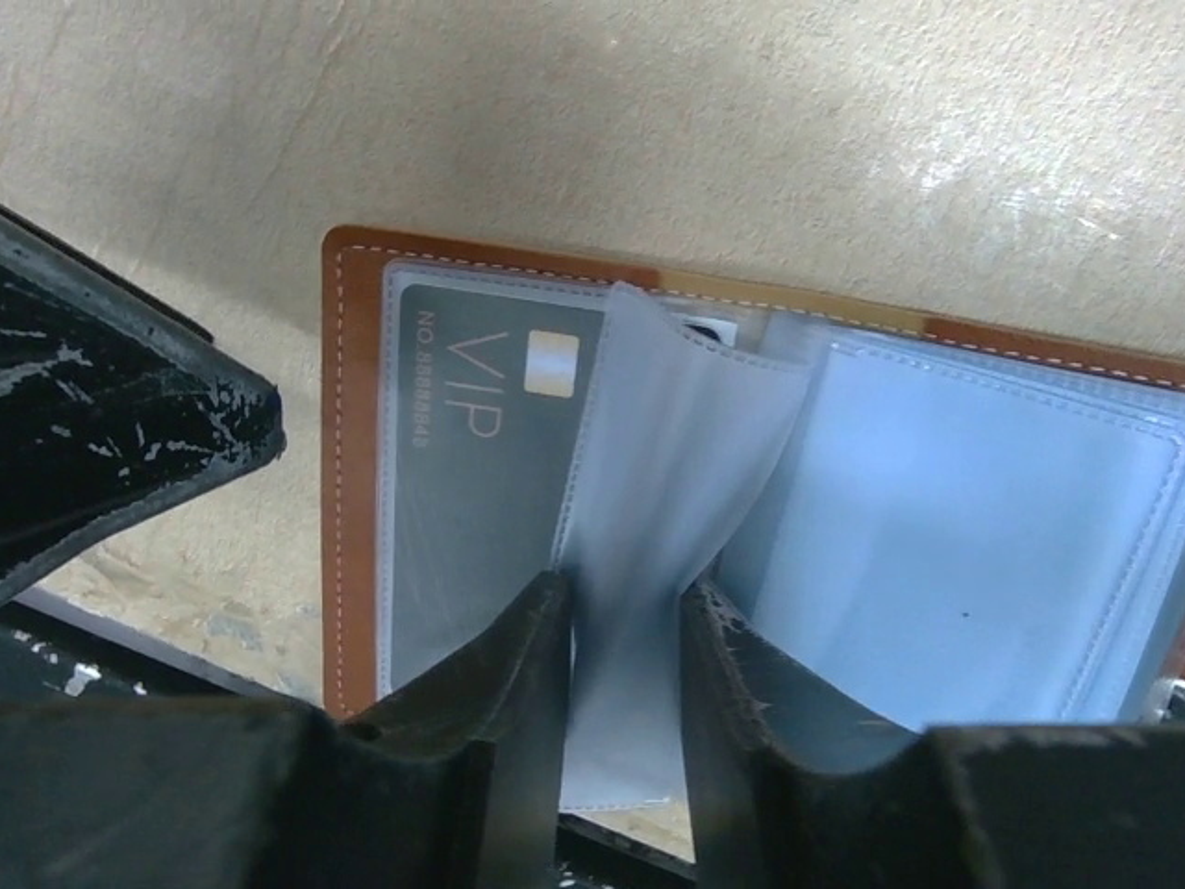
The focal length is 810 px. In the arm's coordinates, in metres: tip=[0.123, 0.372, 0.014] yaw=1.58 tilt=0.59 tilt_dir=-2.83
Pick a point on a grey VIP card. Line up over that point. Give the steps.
Grey VIP card: at (489, 352)
Where the gripper would land: (623, 598)
Error right in the picture ≈ -0.023 m
Error up in the picture ≈ 0.044 m
Picture right, in the arm's axes = (cos(yaw), sin(yaw)) = (cos(1.58), sin(1.58)) = (-0.009, 1.000)
Picture up, in the arm's axes = (-sin(yaw), cos(yaw)) = (-1.000, -0.009)
Move = error right · picture right + error up · picture up = -0.023 · (-0.009, 1.000) + 0.044 · (-1.000, -0.009) = (-0.044, -0.023) m
Goal = tip + move = (0.123, 0.372) + (-0.044, -0.023) = (0.079, 0.349) m
Distance to move = √((-0.044)² + (-0.023)²) = 0.050 m
Lined up already (within 0.02 m)? 0.050 ≥ 0.02, so no
